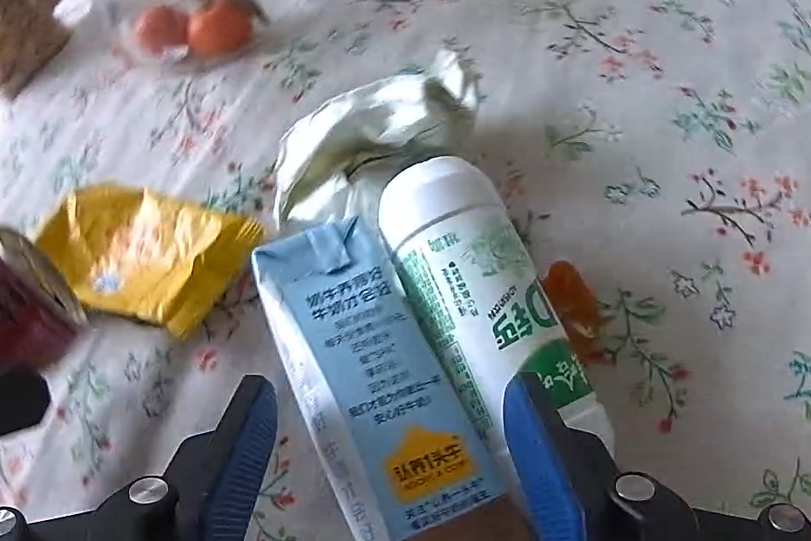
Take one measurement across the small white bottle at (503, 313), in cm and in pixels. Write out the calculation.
Actual size ≈ 3.2 cm
Opposite edges: (433, 347), (545, 293)
Apparent size = √((545 − 433)² + (347 − 293)²) = 124 px
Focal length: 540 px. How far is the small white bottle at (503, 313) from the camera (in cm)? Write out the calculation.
Depth = focal length × actual size ÷ apparent size = 540 × 3.2 ÷ 124 = 13.9 cm
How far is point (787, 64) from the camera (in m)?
0.21
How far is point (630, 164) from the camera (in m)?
0.20
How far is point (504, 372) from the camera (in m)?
0.12
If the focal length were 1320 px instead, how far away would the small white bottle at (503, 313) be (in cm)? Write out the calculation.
Depth = focal length × actual size ÷ apparent size = 1320 × 3.2 ÷ 124 = 34.1 cm
